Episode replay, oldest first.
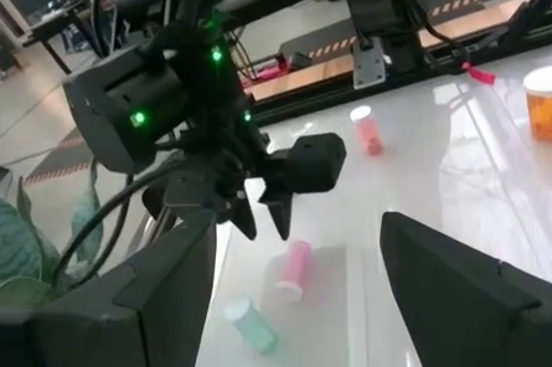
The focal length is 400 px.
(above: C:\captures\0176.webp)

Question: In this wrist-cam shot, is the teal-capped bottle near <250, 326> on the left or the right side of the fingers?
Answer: left

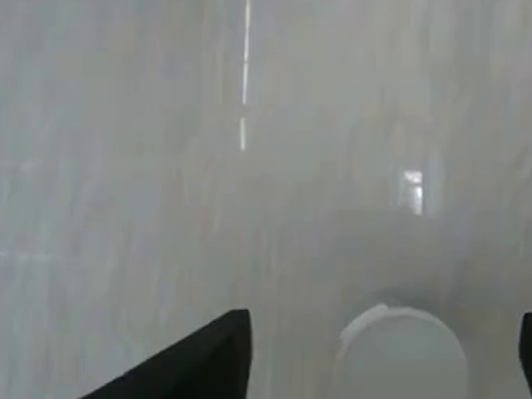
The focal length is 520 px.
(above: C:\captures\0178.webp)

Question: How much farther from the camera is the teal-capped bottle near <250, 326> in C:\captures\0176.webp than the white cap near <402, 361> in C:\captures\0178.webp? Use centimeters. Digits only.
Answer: 24.7

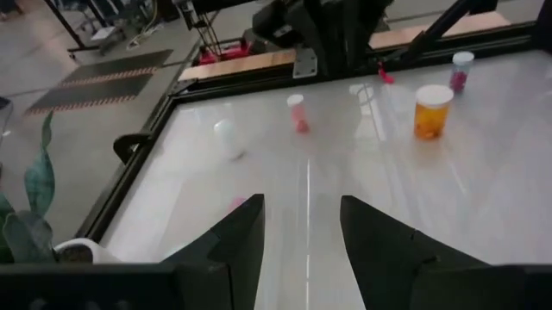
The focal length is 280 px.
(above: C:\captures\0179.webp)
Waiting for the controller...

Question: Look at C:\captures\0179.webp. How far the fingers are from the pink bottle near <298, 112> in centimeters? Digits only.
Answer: 35.3

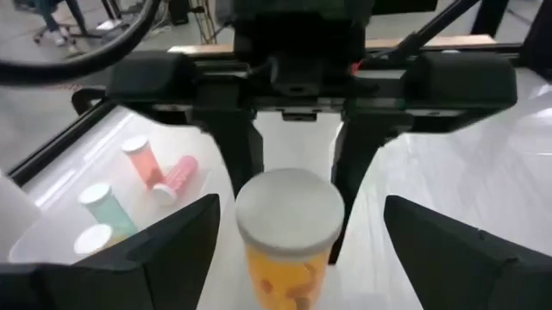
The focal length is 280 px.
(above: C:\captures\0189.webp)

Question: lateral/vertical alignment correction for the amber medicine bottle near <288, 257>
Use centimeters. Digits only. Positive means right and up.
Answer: (-0.6, -1.3)

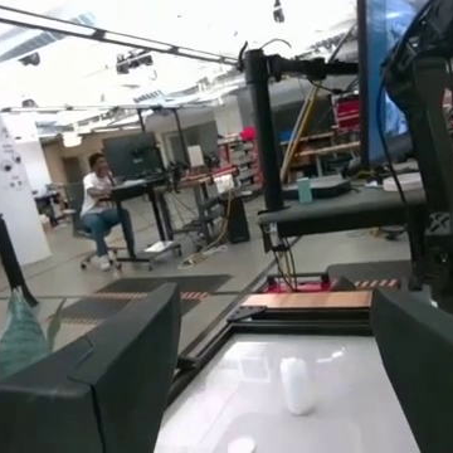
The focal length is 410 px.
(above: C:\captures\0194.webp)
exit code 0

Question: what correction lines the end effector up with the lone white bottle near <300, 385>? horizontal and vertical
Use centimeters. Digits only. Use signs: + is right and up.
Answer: (5.9, -28.5)

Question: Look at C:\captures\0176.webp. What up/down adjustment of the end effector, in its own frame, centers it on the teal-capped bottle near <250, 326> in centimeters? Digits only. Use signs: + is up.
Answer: -19.9

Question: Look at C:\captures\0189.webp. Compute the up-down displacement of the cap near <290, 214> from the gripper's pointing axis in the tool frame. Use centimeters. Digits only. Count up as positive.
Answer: -0.2

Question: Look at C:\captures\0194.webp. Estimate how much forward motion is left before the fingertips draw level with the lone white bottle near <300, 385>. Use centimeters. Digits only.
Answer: 29.8

